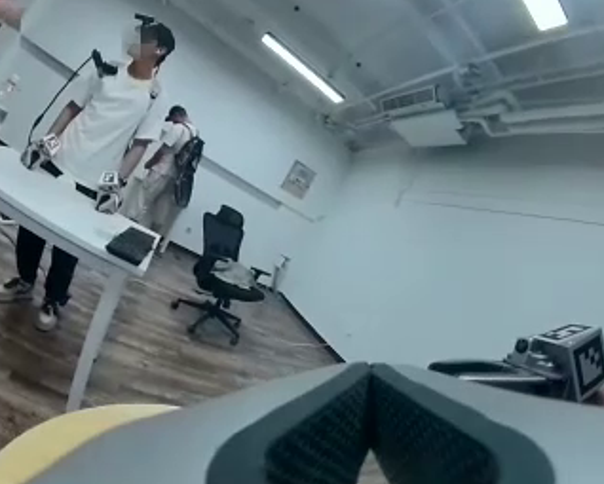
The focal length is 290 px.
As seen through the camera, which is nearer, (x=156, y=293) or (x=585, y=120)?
(x=585, y=120)

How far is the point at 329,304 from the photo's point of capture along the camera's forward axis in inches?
165.84

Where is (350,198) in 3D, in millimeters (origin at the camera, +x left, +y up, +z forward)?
(-845, 777, 5000)

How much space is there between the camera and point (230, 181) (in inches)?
194.68

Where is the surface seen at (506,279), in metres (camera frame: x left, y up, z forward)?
(-1.786, -0.379, 2.132)

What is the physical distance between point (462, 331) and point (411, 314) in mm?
658

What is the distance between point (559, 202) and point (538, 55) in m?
1.532

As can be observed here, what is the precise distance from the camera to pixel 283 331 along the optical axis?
12.407 ft

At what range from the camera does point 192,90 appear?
170.01 inches

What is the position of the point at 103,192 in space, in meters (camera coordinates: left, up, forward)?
(0.952, 0.213, 1.286)

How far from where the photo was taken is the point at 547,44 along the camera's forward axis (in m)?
1.678

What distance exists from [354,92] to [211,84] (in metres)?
2.357

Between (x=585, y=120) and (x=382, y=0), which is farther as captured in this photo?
(x=382, y=0)

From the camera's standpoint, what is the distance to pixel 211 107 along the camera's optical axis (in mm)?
4489

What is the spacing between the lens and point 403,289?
313.9cm

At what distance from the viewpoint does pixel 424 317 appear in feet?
9.013

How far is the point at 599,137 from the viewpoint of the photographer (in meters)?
1.659

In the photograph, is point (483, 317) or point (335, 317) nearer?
point (483, 317)

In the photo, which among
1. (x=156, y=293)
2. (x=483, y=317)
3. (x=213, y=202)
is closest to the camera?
(x=483, y=317)

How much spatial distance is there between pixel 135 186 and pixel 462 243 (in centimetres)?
406.4

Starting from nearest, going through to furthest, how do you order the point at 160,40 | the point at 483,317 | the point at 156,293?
the point at 160,40 → the point at 483,317 → the point at 156,293

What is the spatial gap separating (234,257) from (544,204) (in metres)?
3.191

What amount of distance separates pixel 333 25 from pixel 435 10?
1488 millimetres
